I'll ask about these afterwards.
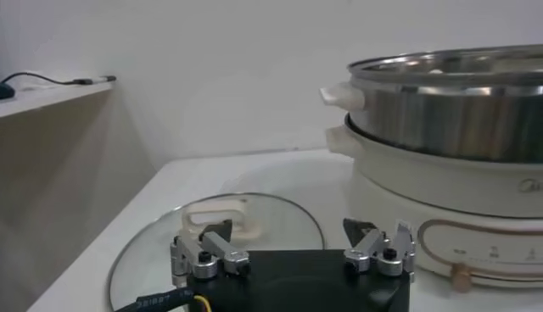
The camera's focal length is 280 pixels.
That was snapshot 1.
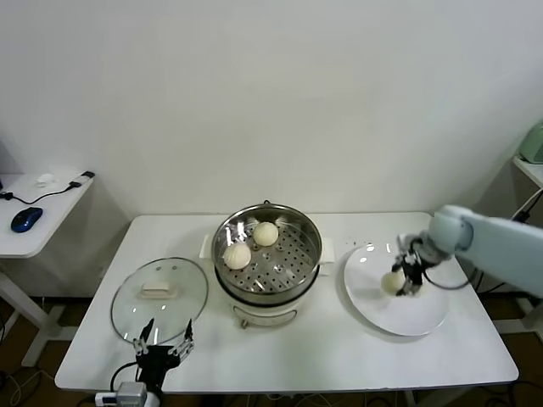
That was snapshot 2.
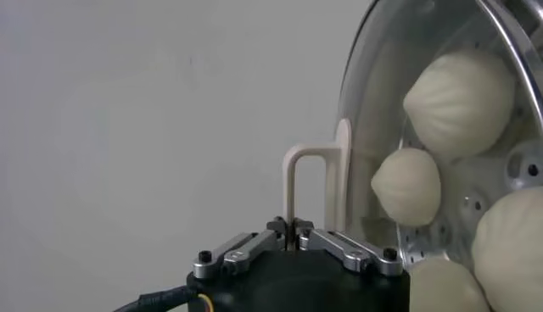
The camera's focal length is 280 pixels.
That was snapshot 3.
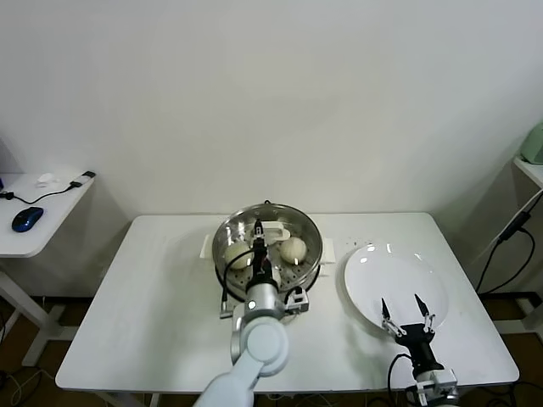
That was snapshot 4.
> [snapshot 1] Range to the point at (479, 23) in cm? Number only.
57.5
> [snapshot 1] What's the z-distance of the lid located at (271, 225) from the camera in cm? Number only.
42.1
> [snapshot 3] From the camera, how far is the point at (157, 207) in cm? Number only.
51.6
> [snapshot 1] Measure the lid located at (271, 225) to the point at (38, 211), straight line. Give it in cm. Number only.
74.9
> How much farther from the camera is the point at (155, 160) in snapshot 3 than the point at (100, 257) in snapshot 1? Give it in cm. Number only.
10.6
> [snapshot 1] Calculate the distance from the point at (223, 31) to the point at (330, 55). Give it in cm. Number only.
23.7
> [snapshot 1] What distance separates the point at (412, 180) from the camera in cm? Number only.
28.2
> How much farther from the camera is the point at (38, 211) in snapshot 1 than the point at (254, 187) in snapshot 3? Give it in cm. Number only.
26.2
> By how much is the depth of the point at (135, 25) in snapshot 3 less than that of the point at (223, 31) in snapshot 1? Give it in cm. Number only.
13.0
